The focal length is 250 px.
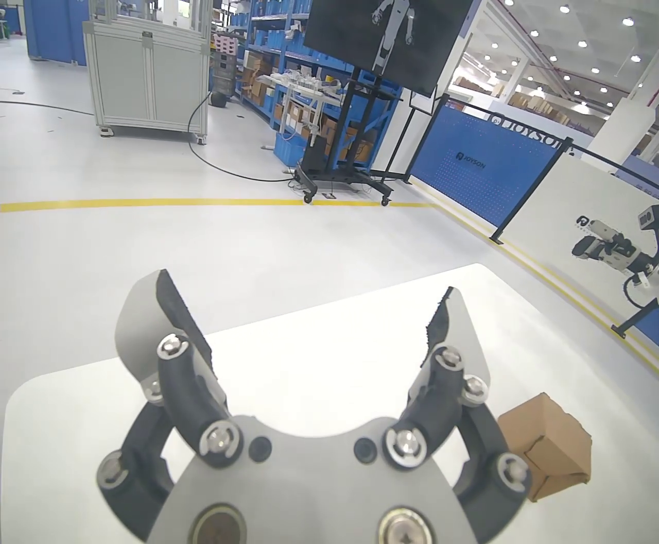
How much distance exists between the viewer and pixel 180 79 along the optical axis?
2.158 metres

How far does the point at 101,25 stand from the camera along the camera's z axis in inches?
63.27

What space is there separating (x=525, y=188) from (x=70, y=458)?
3.567 metres

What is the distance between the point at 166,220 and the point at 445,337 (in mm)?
1716

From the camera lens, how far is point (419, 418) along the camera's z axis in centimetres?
6.6

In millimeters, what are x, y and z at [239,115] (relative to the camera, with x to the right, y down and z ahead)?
(-1267, -2699, 4025)

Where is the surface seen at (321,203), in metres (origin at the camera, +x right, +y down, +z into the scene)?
(0.055, -0.668, 2.245)

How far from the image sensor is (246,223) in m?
1.674

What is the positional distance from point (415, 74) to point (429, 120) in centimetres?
154.5

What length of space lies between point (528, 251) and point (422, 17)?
2448 millimetres

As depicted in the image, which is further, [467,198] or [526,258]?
[467,198]

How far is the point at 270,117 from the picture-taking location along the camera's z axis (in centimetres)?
395.1

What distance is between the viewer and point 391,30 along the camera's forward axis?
1.636 m

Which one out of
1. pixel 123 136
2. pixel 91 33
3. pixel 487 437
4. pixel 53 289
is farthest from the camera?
pixel 123 136

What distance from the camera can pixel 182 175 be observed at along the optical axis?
1.957 m

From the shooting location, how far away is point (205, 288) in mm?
1163

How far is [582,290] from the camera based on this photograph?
2270 mm

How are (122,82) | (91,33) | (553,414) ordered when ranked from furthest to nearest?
1. (122,82)
2. (91,33)
3. (553,414)

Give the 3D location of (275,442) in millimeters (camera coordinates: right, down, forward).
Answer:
(-10, 41, 60)

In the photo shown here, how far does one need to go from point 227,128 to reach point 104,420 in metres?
3.884

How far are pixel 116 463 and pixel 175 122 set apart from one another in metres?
3.091

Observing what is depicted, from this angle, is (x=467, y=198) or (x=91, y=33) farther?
(x=467, y=198)
